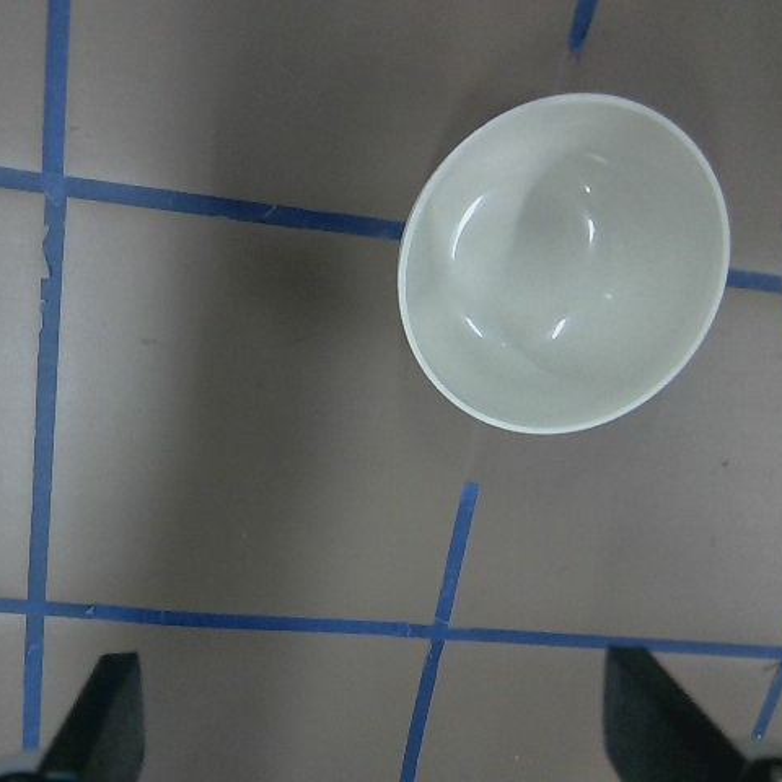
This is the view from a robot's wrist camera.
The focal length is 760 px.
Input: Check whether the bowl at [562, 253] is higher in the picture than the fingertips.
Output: Yes.
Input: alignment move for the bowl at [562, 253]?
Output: Right: 4.7 inches, up: 4.1 inches.
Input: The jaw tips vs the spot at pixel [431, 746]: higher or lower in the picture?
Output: Higher.
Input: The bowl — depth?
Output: 15.7 inches.
